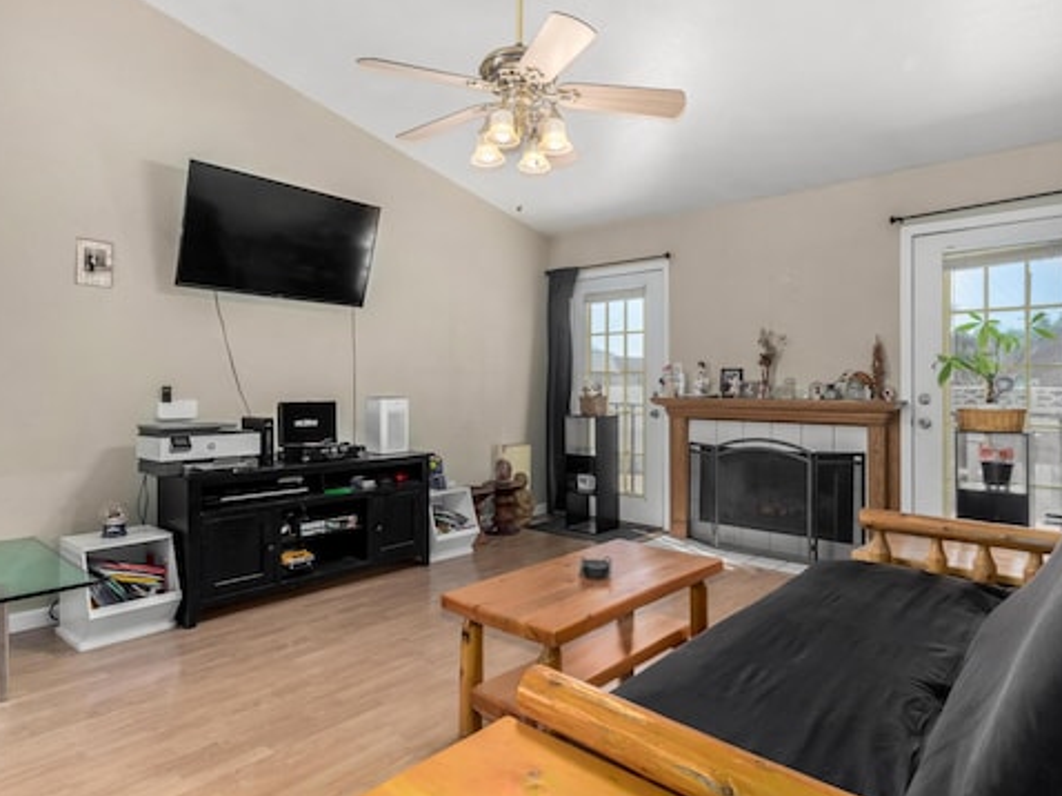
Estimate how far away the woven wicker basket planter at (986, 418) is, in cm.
329.1
